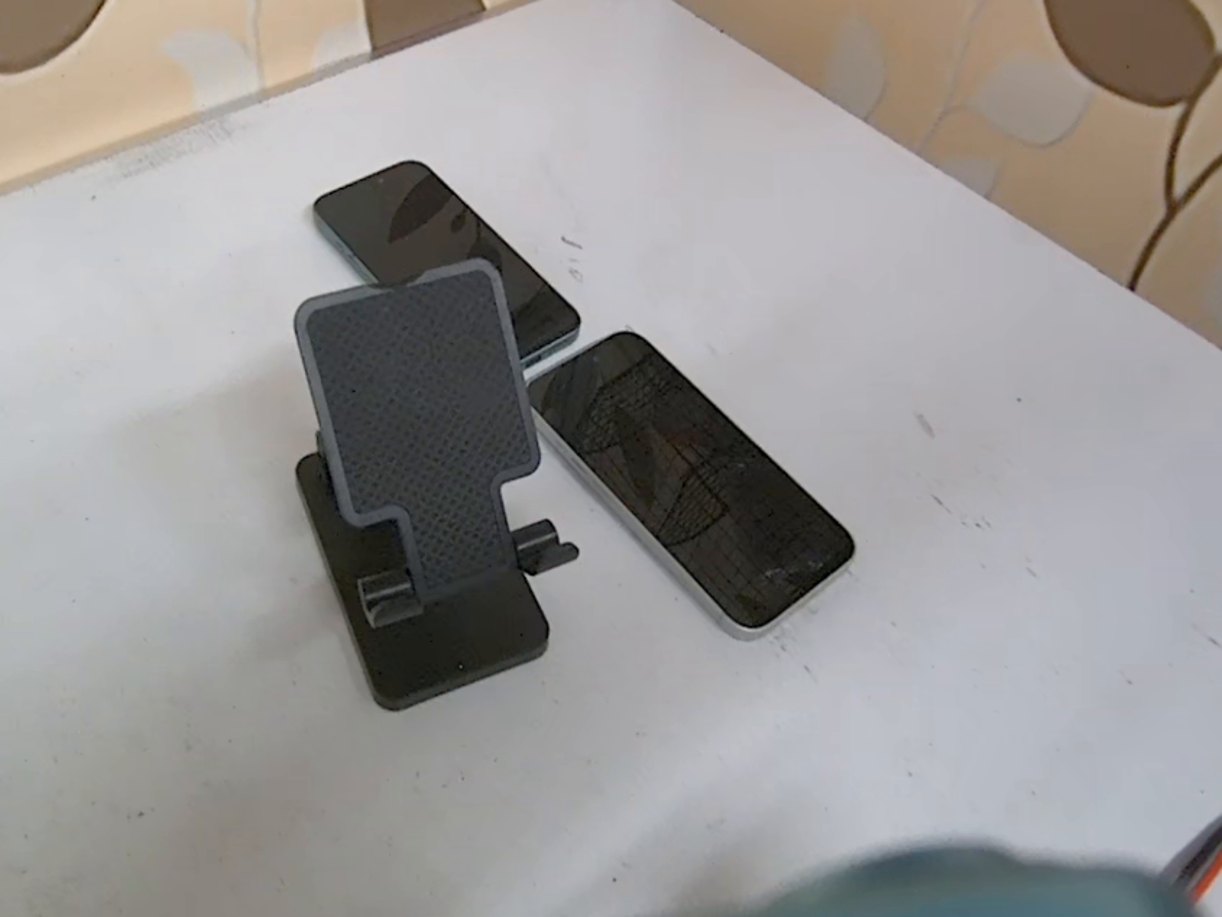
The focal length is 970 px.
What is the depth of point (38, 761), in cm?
32.9
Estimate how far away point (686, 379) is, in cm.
44.0
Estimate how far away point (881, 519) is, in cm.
41.2
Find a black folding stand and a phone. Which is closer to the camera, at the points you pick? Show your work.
Black folding stand: at (414, 375), depth ≈ 30.4 cm
Phone: at (664, 453), depth ≈ 41.6 cm
Compare the depths: 30.4 < 41.6
Closer to the camera: black folding stand
